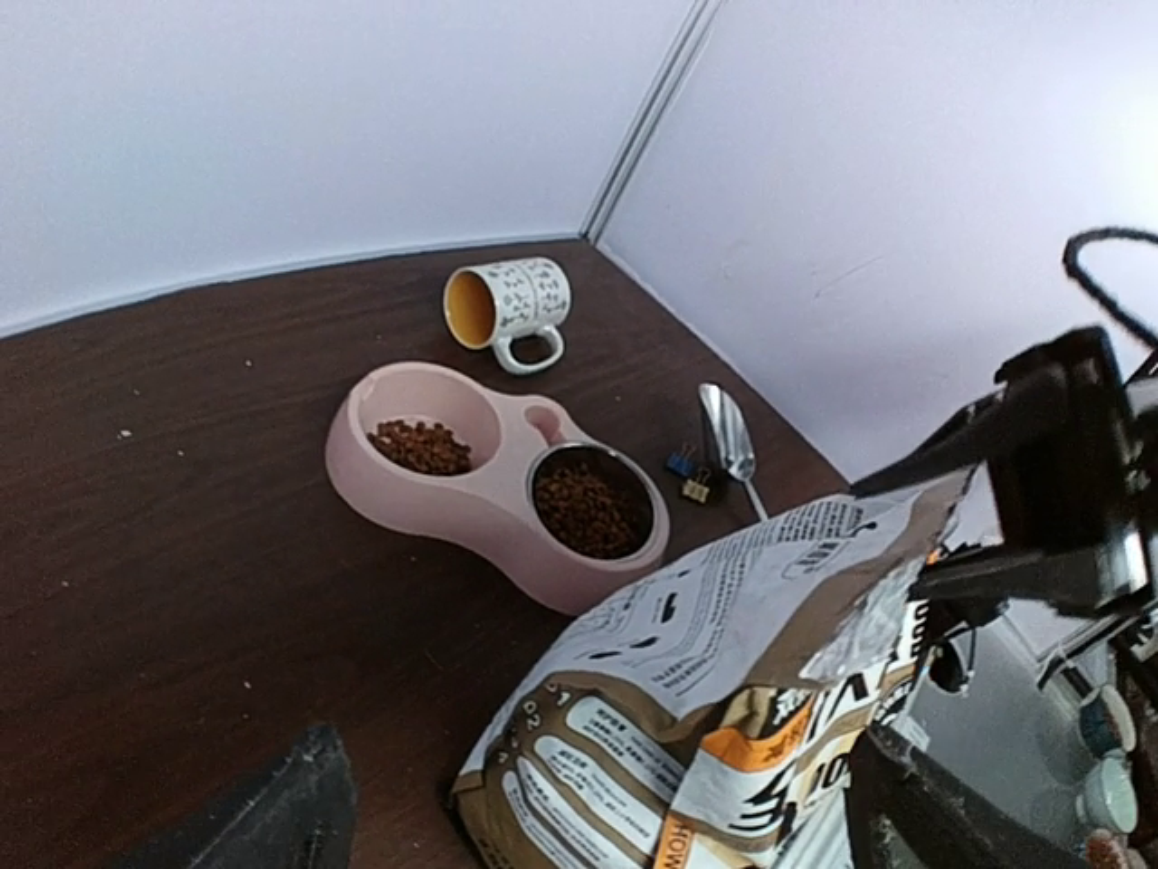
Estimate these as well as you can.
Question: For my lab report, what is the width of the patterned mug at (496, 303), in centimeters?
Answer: About 13.3 cm

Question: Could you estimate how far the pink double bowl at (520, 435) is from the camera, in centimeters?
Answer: About 51.3 cm

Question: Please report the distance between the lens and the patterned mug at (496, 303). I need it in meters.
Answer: About 0.590 m

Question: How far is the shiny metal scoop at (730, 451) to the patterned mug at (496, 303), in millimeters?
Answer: About 290 mm

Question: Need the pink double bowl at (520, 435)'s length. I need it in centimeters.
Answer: About 28.3 cm

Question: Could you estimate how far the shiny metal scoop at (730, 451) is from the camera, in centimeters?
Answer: About 64.6 cm

